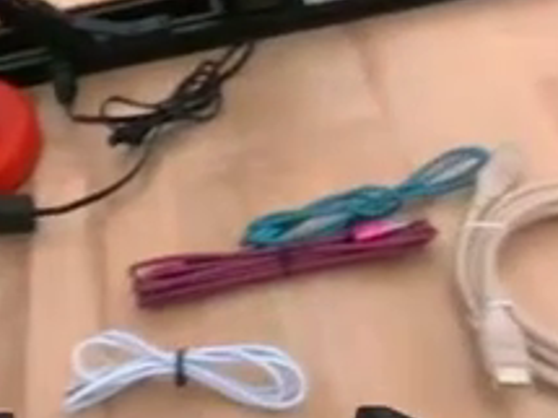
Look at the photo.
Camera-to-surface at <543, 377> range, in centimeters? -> 42.8
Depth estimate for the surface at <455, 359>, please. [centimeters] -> 43.9
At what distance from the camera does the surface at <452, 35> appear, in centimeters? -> 65.1
